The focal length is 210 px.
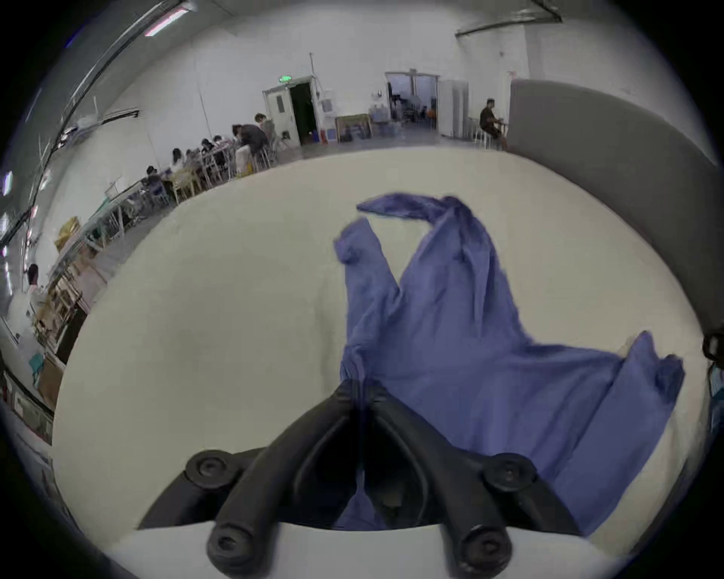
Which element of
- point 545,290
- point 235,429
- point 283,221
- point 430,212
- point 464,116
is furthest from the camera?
point 464,116

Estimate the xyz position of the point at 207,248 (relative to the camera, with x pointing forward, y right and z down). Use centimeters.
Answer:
(37.7, -33.2, -9.0)

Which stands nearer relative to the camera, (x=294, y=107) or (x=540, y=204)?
(x=540, y=204)

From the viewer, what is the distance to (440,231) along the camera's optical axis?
0.226m

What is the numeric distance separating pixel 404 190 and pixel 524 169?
66.7cm

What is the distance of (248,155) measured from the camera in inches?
130.95

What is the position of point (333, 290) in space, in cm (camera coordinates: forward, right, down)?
(24.9, -3.4, 0.0)

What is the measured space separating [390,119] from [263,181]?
6.311 m

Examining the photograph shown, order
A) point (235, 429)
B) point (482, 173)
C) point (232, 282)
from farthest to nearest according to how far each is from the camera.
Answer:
1. point (482, 173)
2. point (232, 282)
3. point (235, 429)

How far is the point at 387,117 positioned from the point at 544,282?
6761 millimetres

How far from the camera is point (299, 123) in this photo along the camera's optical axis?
508.6cm

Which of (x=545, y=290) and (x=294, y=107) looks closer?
(x=545, y=290)

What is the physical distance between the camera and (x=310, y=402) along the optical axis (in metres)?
0.162

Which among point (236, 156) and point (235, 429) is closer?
point (235, 429)

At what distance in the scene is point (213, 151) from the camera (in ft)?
10.237

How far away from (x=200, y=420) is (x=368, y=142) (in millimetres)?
5884

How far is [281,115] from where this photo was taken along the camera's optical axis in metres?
4.653

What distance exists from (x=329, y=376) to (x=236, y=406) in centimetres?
9.7

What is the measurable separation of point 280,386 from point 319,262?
0.170m

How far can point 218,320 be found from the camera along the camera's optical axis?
23.4 centimetres

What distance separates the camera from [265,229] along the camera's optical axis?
0.386m

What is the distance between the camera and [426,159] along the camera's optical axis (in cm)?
66.3

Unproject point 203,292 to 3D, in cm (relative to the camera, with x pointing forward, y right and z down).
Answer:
(27.7, -24.8, 0.3)
